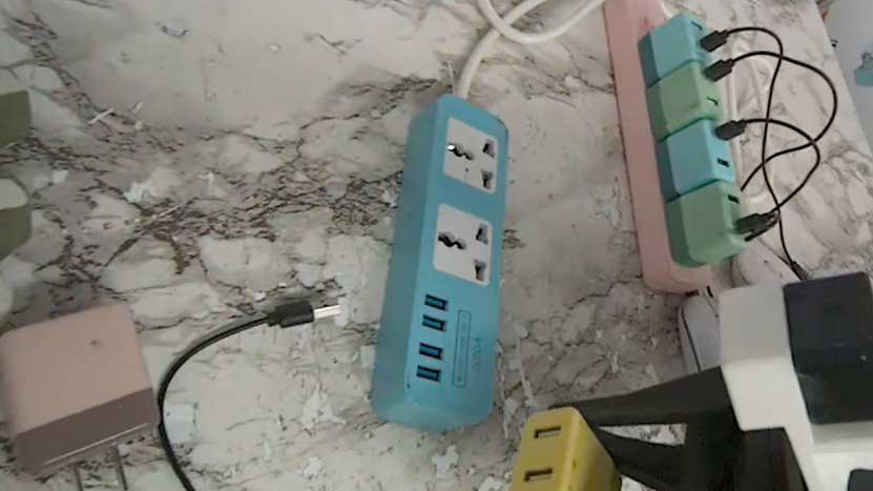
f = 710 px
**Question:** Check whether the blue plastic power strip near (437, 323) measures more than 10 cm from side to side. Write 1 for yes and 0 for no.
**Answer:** 0

